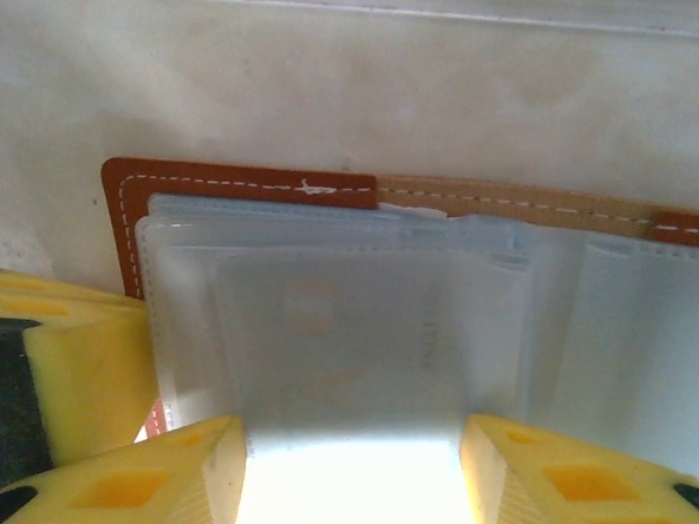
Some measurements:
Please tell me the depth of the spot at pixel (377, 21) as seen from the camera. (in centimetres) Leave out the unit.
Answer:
7.6
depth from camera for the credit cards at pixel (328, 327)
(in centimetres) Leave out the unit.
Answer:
8.9
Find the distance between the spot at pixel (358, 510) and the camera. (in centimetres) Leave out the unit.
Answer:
10.3
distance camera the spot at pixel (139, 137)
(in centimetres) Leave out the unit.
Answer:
9.4
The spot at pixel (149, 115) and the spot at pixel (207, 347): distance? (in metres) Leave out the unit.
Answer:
0.048
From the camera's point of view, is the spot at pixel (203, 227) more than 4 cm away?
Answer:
Yep.
